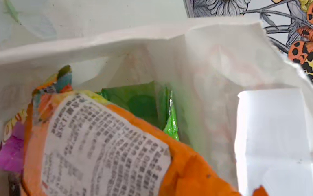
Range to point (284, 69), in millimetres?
Approximately 119 mm.

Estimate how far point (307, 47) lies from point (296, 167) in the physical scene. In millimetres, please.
Around 446 mm, point to point.

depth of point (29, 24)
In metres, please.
The depth is 0.366 m.

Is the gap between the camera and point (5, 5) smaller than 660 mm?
yep

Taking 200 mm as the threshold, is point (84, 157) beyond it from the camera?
nope

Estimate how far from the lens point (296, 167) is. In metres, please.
Its depth is about 0.124 m.

